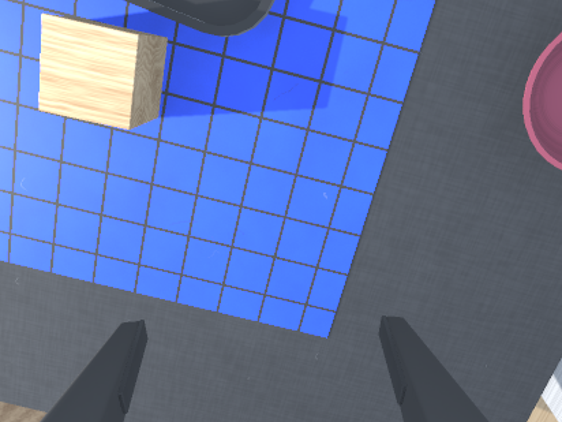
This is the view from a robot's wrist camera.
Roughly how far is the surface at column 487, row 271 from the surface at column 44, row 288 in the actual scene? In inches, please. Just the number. 11.7
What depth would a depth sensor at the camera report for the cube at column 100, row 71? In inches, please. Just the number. 8.8
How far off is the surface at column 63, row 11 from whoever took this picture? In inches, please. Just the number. 10.2
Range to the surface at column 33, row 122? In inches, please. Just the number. 11.1
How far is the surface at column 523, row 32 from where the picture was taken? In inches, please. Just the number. 9.7
